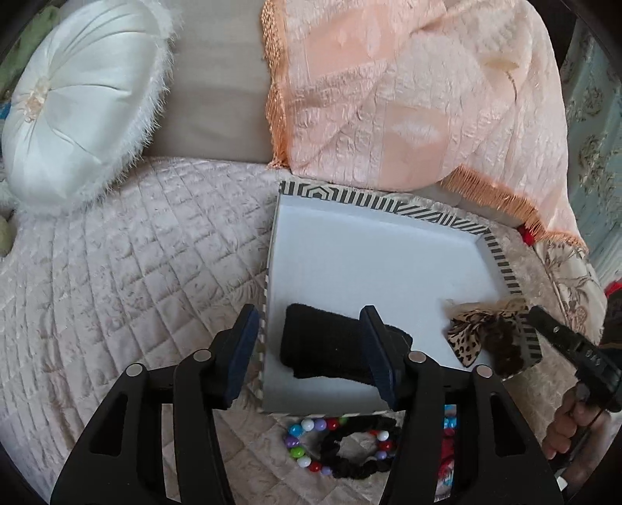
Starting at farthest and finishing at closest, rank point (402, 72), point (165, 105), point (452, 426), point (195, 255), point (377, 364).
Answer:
1. point (165, 105)
2. point (402, 72)
3. point (195, 255)
4. point (452, 426)
5. point (377, 364)

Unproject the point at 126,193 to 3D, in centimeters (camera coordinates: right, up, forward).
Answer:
(-25.0, 8.5, 25.4)

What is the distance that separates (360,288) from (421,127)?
0.255 m

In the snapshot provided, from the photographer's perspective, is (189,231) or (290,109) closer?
(189,231)

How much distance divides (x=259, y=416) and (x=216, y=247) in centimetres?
16.4

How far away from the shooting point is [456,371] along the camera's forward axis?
2.72 inches

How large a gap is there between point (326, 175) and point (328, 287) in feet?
0.641

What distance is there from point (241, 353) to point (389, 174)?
1.110ft

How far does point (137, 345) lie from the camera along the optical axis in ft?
0.499

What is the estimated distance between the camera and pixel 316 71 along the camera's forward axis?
238 millimetres

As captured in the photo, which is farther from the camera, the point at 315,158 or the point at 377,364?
the point at 315,158

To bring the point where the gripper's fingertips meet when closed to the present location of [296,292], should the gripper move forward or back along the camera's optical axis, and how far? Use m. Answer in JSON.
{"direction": "forward", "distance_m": 0.081}

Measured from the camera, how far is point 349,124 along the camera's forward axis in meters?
0.309

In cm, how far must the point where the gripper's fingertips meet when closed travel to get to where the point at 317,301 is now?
8.0

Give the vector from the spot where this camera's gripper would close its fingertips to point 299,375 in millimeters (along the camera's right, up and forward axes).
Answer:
(-5, -52, 26)

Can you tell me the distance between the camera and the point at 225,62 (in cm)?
25.6

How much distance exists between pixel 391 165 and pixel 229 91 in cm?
27.6

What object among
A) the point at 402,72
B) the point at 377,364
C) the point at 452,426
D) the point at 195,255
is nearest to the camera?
the point at 377,364

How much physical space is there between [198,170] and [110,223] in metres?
0.160

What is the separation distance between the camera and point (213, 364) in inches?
2.85

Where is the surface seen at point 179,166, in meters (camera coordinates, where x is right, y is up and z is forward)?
(-0.206, 0.141, 0.326)

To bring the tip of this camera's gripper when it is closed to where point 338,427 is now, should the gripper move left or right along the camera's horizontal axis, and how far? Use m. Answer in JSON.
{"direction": "right", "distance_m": 0.022}

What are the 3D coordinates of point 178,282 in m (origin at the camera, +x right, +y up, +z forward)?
(-0.120, -0.026, 0.199)

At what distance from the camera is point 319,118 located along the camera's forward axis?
29.5 cm

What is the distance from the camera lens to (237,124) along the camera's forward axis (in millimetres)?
330

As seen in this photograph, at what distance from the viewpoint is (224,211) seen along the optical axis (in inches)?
10.52

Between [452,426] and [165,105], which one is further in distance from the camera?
[165,105]
